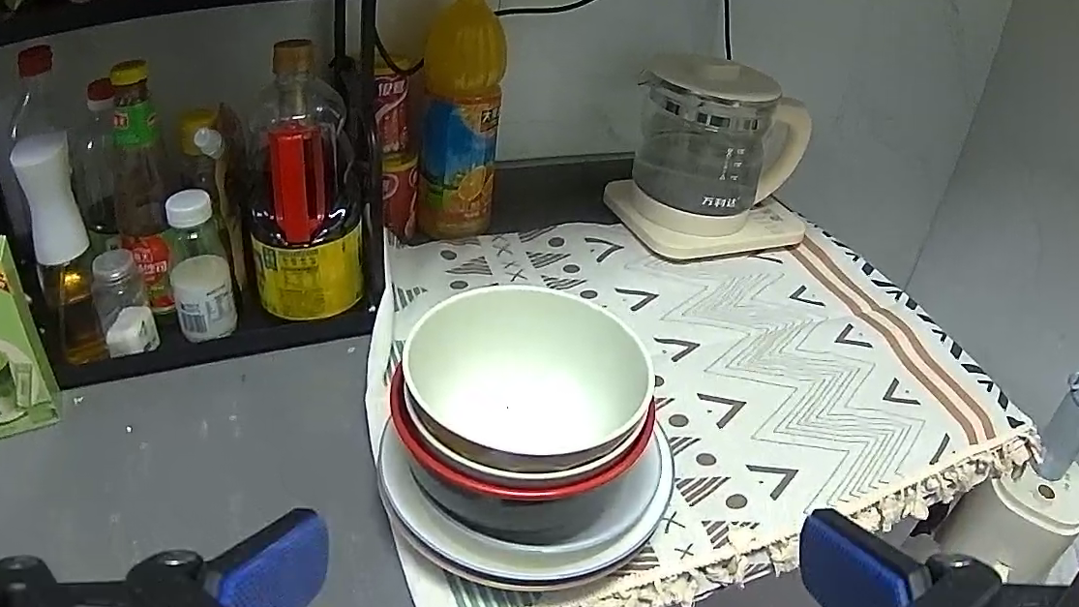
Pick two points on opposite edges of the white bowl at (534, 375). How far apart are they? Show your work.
True size ≈ 15.3 cm
Edges: (404, 371), (652, 385)
Size in pixels = sqrt((652 - 404)^2 + (385 - 371)^2) = 248 px
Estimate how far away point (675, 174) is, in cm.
76.2
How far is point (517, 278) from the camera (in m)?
0.723
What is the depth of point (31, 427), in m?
0.480
